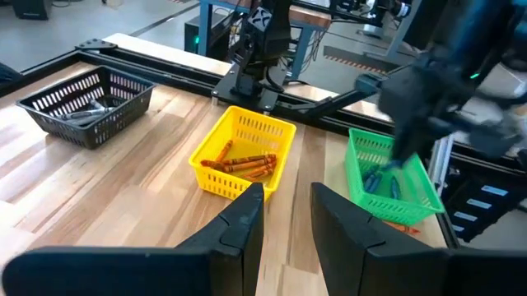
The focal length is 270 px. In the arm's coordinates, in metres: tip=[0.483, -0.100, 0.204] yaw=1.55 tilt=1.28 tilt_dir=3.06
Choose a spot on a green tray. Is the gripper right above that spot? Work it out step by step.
Green tray: pixel (387, 177)
Going straight down, the gripper lands: below the image
Gap right in the image ~ 0.245 m
Gap up in the image ~ 0.266 m
Image right, in the arm's axes = (cos(yaw), sin(yaw)) = (cos(1.55), sin(1.55)) = (0.021, 1.000)
Image up, in the arm's axes = (-sin(yaw), cos(yaw)) = (-1.000, 0.021)
Move = gap right * image right + gap up * image up = 0.245 * (0.021, 1.000) + 0.266 * (-1.000, 0.021) = (-0.261, 0.251) m
New position = tip + move = (0.483, -0.100) + (-0.261, 0.251) = (0.222, 0.151) m
Length of the move = sqrt((-0.261)**2 + 0.251**2) = 0.362 m
Lined up (within 0.02 m)? 0.362 >= 0.02, so no
